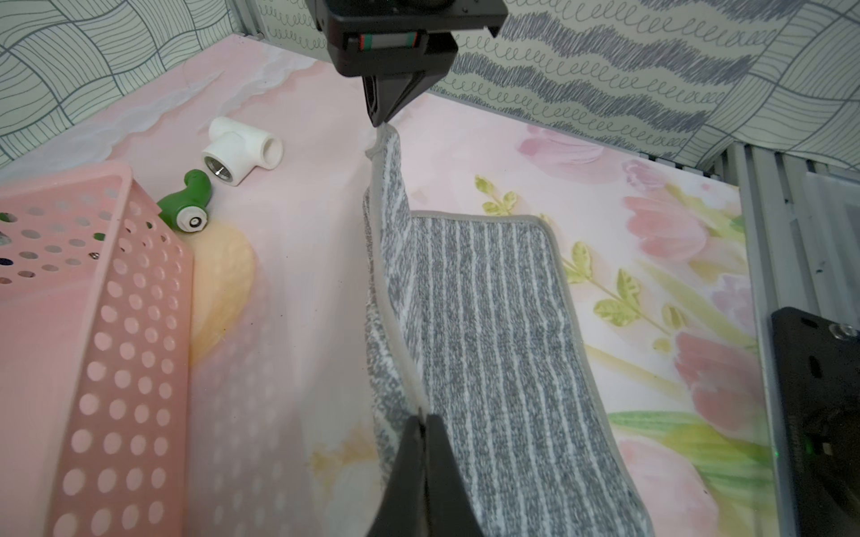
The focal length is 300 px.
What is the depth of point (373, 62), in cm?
15.0
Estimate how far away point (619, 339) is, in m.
0.223
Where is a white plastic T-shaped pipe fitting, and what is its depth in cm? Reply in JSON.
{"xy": [242, 149], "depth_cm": 28.6}
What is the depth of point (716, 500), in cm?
17.5
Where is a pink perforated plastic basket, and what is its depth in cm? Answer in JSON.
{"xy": [131, 354], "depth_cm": 16.4}
